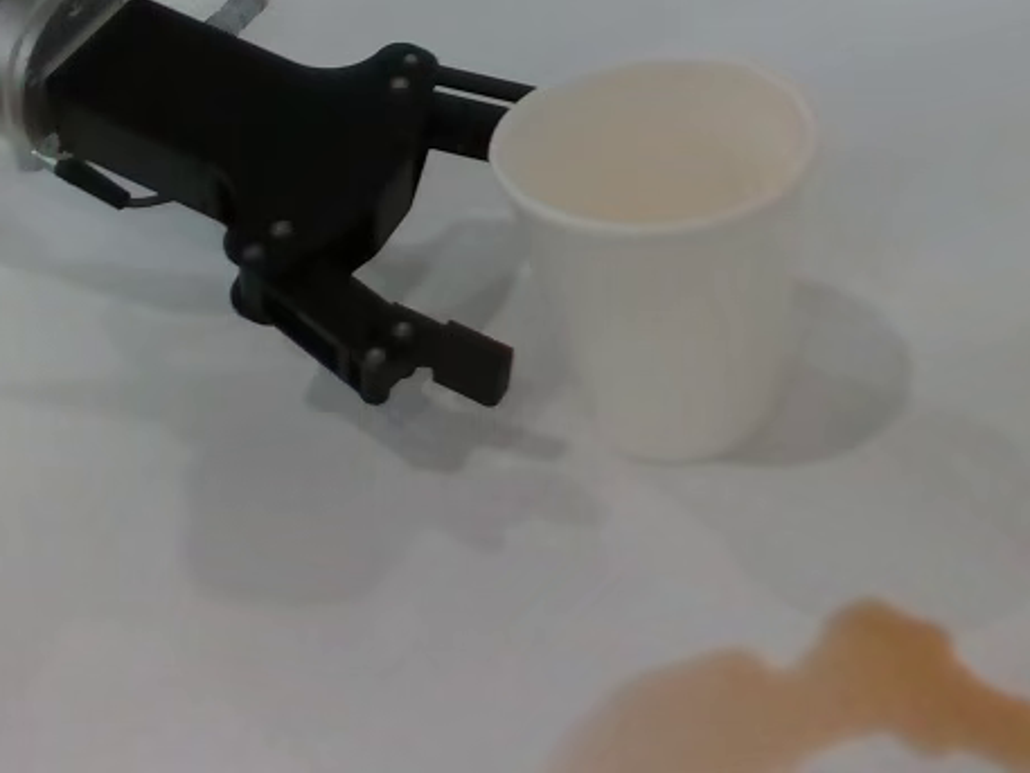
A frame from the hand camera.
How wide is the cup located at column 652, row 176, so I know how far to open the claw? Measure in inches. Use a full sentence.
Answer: The span of the cup located at column 652, row 176 from edge to edge is 2.4 inches.
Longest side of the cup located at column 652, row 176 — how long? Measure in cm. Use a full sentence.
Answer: The object referred to as the cup located at column 652, row 176 is roughly 9.7 centimetres long.
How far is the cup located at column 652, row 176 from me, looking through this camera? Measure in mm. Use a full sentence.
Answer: The cup located at column 652, row 176 has a depth from the camera of 351 millimetres.
